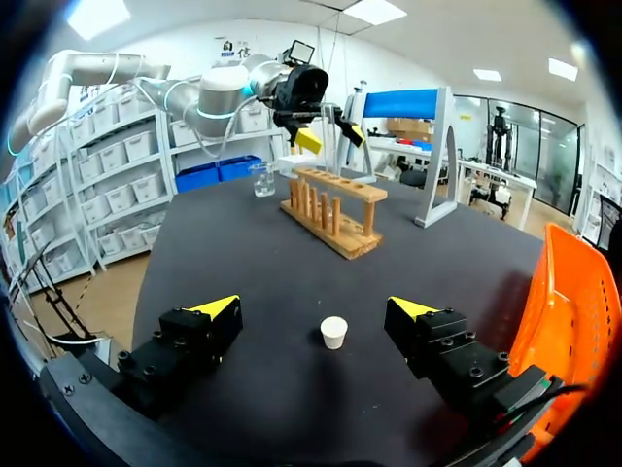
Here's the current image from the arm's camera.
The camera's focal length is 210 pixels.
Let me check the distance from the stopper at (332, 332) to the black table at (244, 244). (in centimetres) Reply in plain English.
Straight-line distance, the stopper at (332, 332) to the black table at (244, 244): 22.8 cm.
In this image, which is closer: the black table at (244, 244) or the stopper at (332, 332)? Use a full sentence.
The black table at (244, 244) and the stopper at (332, 332) differ in depth, and the closer of them is the stopper.
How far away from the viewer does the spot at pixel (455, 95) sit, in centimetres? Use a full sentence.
From where the picture was taken, the spot at pixel (455, 95) is about 382.9 cm away.
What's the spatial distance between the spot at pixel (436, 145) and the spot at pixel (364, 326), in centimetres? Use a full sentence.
The spot at pixel (436, 145) and the spot at pixel (364, 326) sit about 31.9 cm from each other.
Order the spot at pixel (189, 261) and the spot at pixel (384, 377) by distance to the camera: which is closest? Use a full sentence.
Between the spot at pixel (189, 261) and the spot at pixel (384, 377), the one that comes first in depth is the spot at pixel (384, 377).
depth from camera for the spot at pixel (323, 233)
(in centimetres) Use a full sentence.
The spot at pixel (323, 233) is at a depth of 31.9 cm.
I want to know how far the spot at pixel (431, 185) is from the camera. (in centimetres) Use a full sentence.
Relative to the camera, the spot at pixel (431, 185) sits at a depth of 32.2 cm.
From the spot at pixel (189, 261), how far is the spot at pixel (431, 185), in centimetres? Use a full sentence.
Taking depth into account, the spot at pixel (189, 261) and the spot at pixel (431, 185) are 43.3 cm apart.
